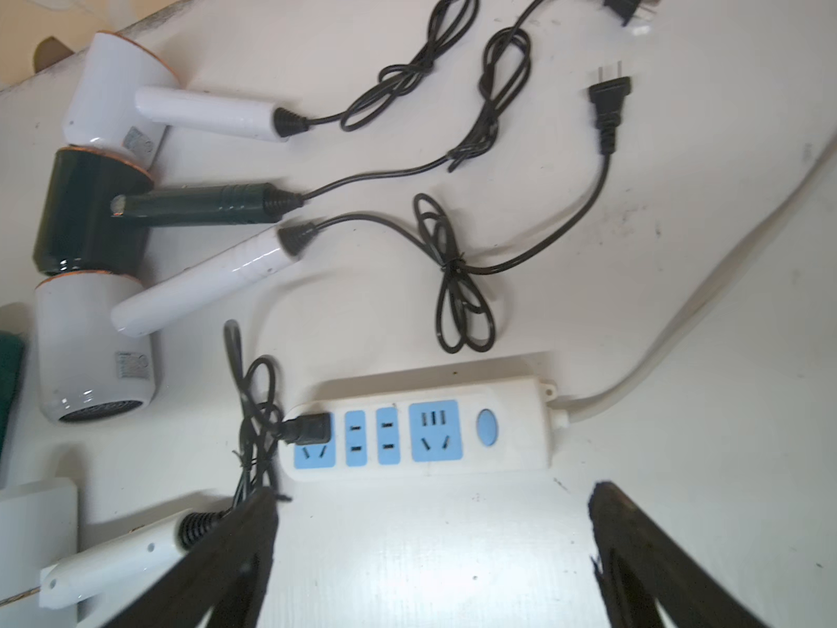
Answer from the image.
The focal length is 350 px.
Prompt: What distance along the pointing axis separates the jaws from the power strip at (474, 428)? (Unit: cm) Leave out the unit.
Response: 10.5

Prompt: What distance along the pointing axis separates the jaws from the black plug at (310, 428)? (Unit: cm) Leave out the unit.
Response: 12.1

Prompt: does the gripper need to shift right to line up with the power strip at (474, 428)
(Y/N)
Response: Y

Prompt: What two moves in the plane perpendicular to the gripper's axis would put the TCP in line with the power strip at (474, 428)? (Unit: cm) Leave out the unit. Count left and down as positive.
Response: -3.0, 7.3

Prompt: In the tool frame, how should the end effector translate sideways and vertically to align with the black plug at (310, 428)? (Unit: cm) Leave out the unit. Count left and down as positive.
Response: 8.1, 9.0

